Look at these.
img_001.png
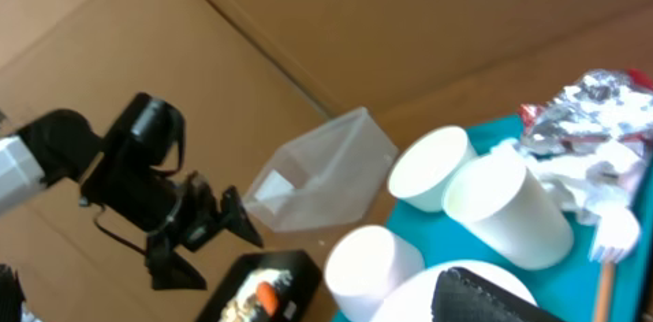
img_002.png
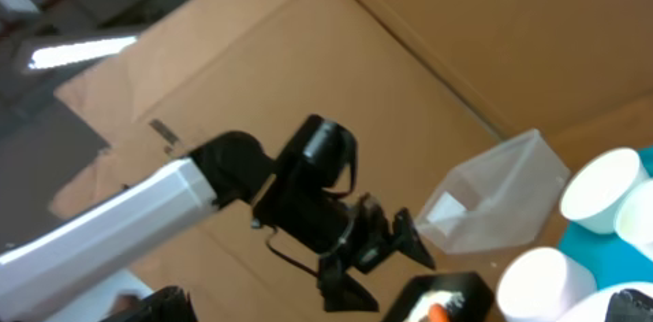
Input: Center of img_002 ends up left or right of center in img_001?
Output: left
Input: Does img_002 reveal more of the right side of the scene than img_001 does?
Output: no
